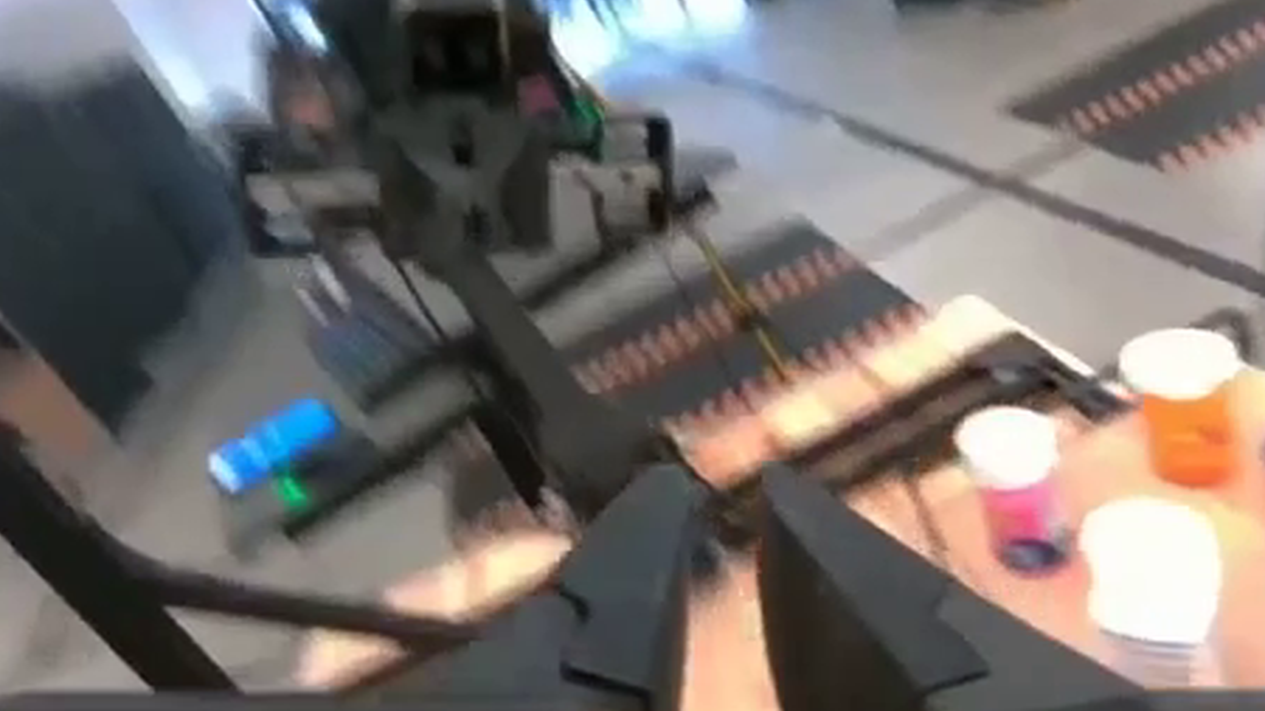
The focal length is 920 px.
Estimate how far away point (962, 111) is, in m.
3.538
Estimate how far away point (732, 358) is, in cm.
274.3
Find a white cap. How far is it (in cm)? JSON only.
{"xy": [1007, 448], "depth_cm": 41.5}
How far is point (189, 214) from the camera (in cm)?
472.4
